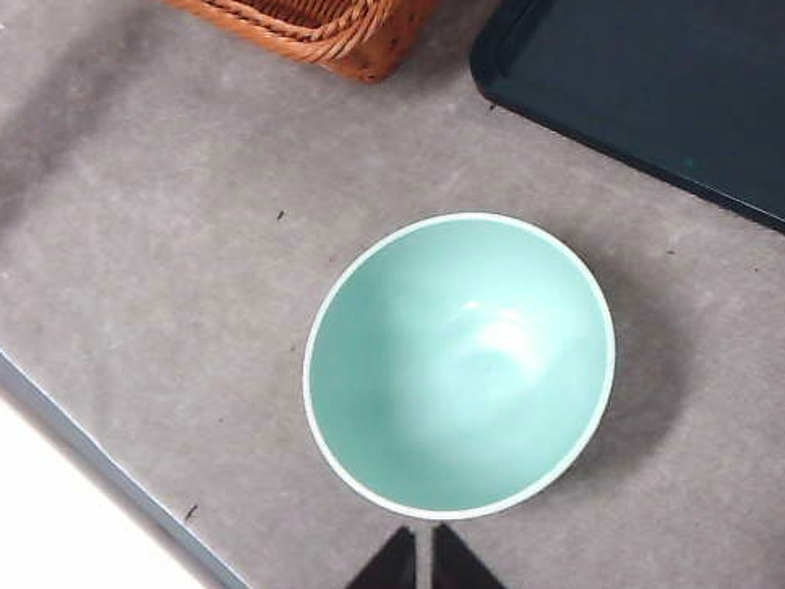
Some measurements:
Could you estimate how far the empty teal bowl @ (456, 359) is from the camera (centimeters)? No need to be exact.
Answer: 33 cm
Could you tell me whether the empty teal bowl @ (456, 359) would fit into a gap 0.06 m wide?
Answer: No
